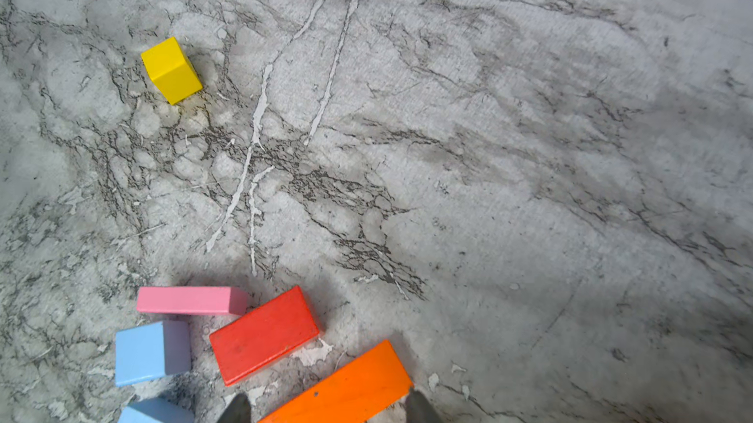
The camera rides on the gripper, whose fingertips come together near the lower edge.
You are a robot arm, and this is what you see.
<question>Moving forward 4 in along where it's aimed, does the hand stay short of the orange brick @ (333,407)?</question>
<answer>No</answer>
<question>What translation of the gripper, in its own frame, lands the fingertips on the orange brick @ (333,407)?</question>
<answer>Right: 0.1 in, down: 3.2 in, forward: 2.4 in</answer>
